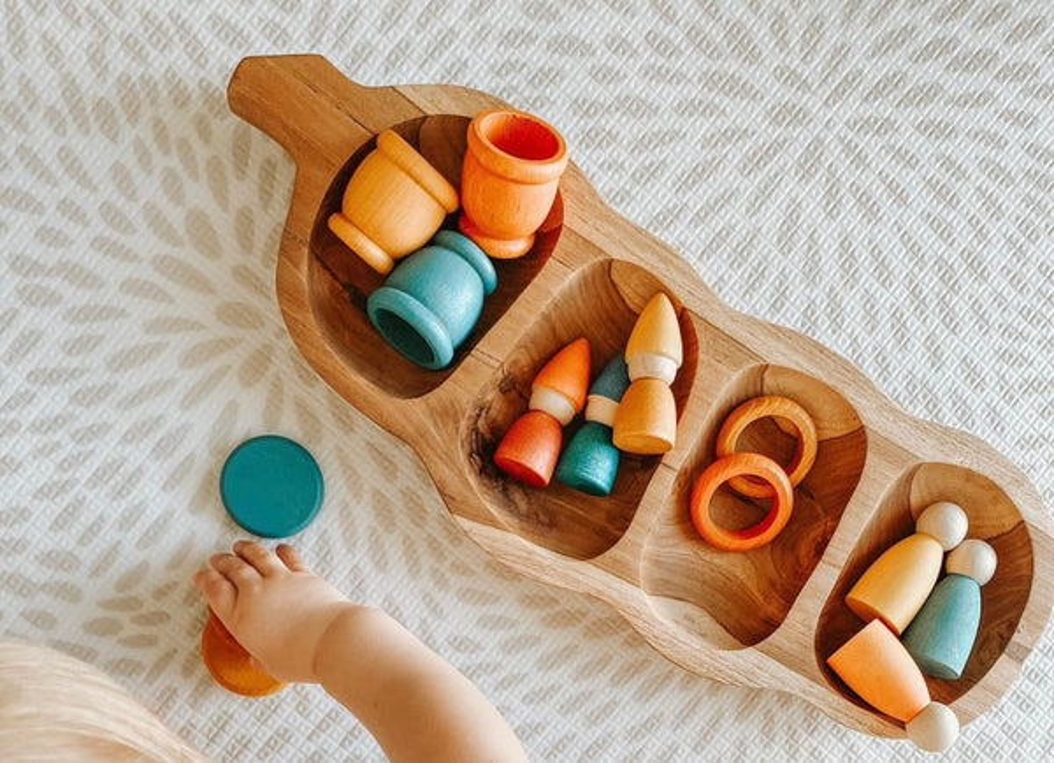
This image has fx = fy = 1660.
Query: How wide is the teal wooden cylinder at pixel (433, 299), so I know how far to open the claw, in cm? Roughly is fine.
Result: about 4 cm
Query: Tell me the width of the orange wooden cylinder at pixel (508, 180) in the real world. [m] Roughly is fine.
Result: about 0.04 m
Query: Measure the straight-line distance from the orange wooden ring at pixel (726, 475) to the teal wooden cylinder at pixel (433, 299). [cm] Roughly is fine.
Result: about 16 cm
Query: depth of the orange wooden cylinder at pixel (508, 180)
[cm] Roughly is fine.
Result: about 72 cm
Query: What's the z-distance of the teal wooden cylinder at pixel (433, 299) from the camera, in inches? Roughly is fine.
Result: about 29 in
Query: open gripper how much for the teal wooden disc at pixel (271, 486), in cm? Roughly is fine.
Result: about 5 cm
